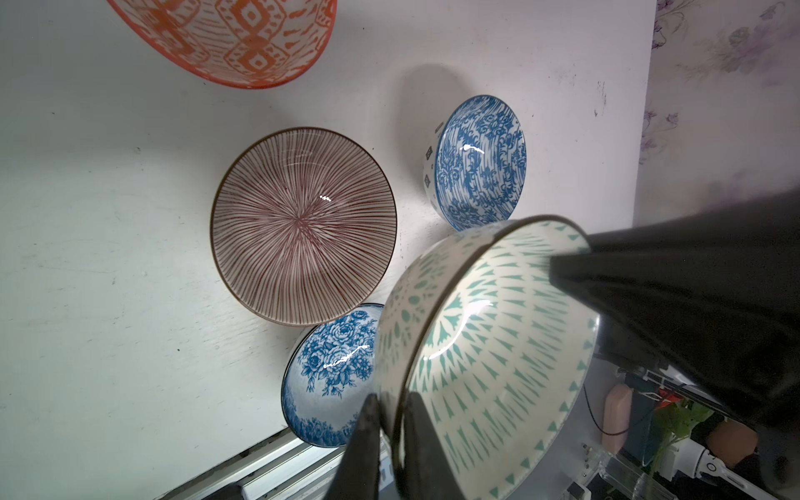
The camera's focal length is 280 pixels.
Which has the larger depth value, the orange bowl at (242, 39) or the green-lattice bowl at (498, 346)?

Looks like the orange bowl.

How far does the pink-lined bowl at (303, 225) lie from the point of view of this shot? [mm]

Looks like 213 millimetres.

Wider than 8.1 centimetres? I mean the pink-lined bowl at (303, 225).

Yes.

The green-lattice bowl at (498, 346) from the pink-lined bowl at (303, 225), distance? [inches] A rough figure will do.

Around 6 inches.

